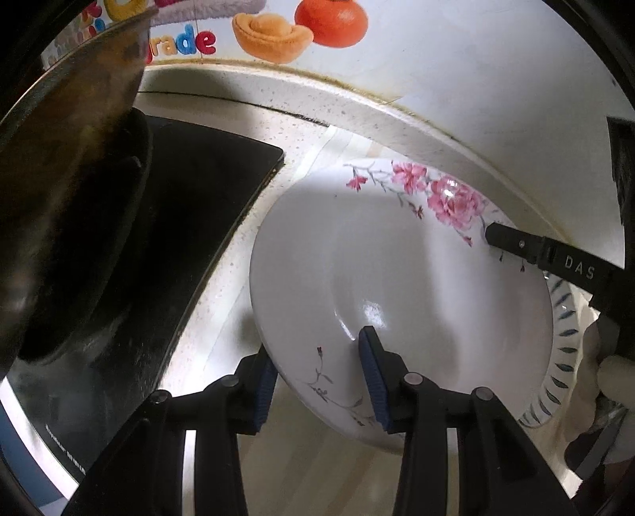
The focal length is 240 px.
distance from camera to the spot at [443, 265]: 6.8 inches.
the spot at [194, 408] depth estimate: 2.5 inches.
Euclidean the spot at [391, 278]–the spot at [330, 86]: 8.5 inches.
camera range to the spot at [514, 195]: 9.0 inches.
the spot at [383, 180] camera depth: 6.7 inches.
